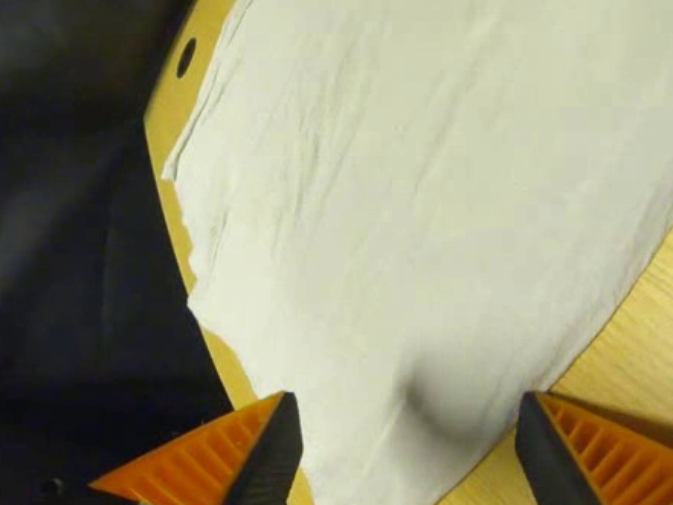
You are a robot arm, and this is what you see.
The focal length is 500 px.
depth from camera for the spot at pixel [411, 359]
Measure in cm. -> 17.5 centimeters
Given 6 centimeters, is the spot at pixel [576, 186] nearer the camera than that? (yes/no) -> no
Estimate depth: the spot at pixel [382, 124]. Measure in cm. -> 20.1 centimeters
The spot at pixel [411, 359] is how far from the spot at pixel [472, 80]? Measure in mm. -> 119 millimeters
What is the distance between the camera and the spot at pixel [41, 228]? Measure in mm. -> 605 millimeters
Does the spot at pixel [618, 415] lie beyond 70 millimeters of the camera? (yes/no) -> yes
